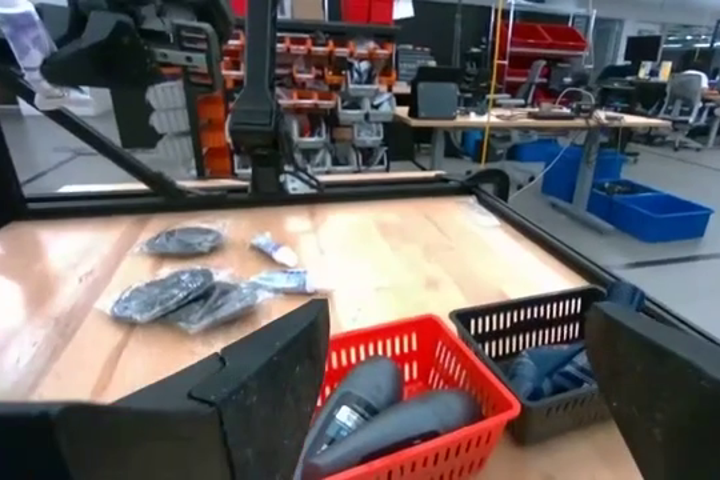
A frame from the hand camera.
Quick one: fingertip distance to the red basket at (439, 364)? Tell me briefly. Roughly 0.222 m.
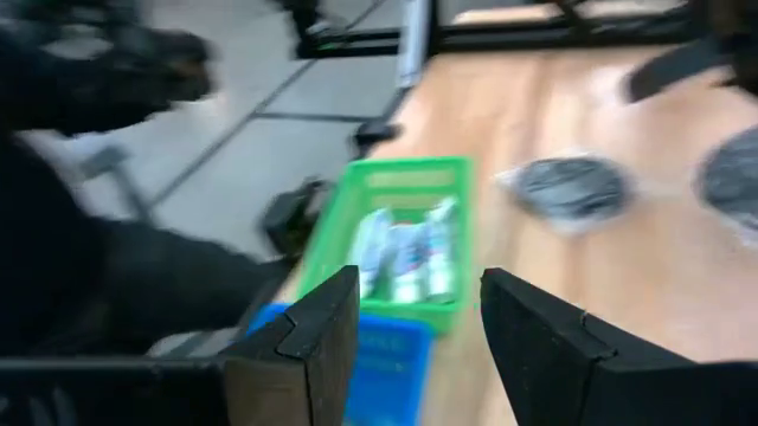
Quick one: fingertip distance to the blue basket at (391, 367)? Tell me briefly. Roughly 0.161 m.
